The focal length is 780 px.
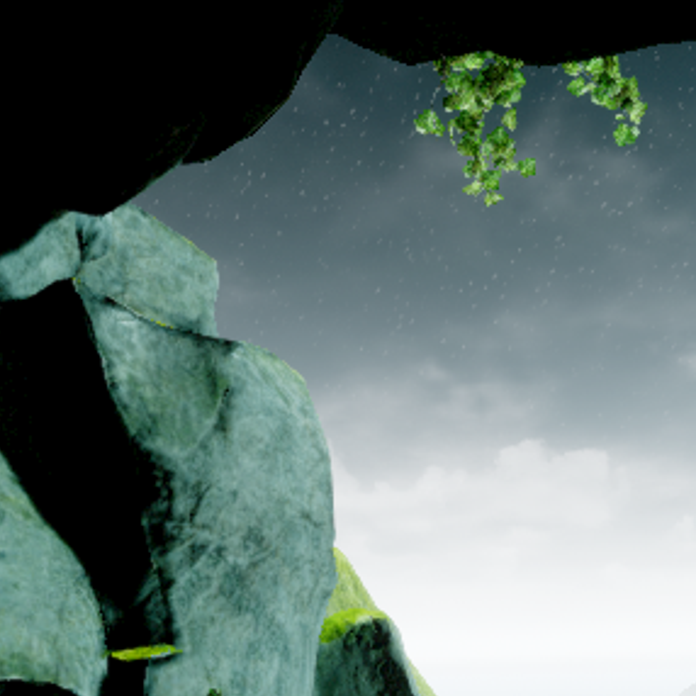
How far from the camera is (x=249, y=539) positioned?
4350 mm

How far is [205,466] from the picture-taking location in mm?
4210

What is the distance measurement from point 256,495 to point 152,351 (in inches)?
37.2

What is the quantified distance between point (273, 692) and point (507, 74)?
12.9ft

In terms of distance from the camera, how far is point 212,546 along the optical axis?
4108 millimetres

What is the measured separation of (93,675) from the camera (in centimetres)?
344

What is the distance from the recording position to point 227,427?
14.6 ft

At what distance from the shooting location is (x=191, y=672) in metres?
3.69

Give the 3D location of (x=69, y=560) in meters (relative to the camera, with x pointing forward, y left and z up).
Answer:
(3.70, 1.28, -1.02)

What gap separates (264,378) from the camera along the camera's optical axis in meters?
4.87

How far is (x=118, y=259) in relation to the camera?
532cm

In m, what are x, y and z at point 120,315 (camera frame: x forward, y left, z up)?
(4.37, 1.14, 0.11)

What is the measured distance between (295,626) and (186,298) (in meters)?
2.39

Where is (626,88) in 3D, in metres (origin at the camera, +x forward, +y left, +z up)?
(4.76, -1.64, 1.45)

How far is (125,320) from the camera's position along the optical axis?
439 centimetres
